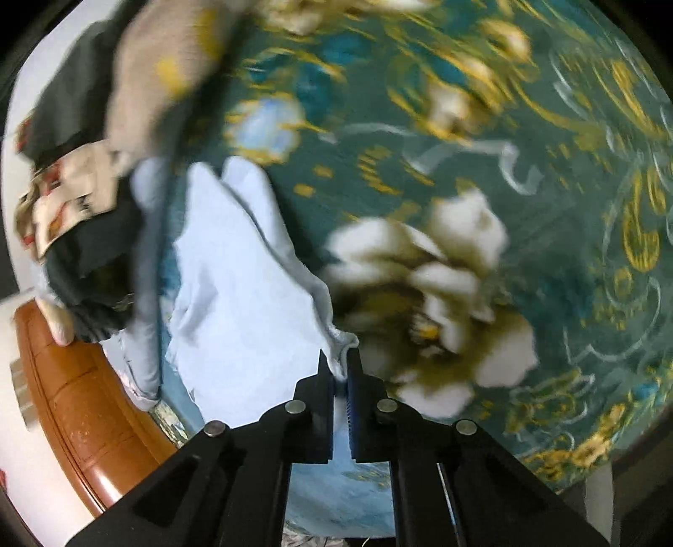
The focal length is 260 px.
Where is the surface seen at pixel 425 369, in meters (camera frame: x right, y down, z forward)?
(0.066, 0.059, 0.177)

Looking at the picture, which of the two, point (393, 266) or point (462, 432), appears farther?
point (393, 266)

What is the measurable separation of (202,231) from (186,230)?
1.28 inches

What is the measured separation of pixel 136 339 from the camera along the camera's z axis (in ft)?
1.308

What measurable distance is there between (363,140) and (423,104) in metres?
0.047

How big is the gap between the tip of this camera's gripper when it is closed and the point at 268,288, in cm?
7.7

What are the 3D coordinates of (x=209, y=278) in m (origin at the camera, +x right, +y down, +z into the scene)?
(-0.121, -0.011, 0.228)

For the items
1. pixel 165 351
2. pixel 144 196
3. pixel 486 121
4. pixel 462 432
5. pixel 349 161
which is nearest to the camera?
pixel 462 432

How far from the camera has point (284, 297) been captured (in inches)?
6.61

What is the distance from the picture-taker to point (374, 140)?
0.143 meters

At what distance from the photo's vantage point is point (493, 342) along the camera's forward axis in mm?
148

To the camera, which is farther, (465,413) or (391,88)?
(465,413)

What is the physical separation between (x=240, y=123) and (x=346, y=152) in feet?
0.364

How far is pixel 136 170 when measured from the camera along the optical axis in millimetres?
215

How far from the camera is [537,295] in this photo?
12.4 cm

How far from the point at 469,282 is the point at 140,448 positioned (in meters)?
1.217

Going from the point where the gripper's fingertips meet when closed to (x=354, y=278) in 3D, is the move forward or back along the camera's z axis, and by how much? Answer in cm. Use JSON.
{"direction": "forward", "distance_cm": 5.2}

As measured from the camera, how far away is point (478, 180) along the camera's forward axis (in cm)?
12.2

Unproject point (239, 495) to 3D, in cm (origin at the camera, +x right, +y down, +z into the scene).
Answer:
(-2.2, 4.8, 4.3)

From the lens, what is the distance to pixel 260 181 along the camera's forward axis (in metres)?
0.175

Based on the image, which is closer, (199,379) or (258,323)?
(258,323)

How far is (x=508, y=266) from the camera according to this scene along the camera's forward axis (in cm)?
13.0

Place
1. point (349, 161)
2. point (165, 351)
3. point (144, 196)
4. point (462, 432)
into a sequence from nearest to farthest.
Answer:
point (462, 432) → point (349, 161) → point (144, 196) → point (165, 351)

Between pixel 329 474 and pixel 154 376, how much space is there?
1.510 feet

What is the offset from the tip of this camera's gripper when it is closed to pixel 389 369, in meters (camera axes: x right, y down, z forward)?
(0.040, 0.025, 0.062)

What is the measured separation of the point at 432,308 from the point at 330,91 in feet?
0.546

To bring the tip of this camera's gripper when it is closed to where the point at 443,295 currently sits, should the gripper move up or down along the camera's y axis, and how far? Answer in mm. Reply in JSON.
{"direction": "up", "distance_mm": 33}
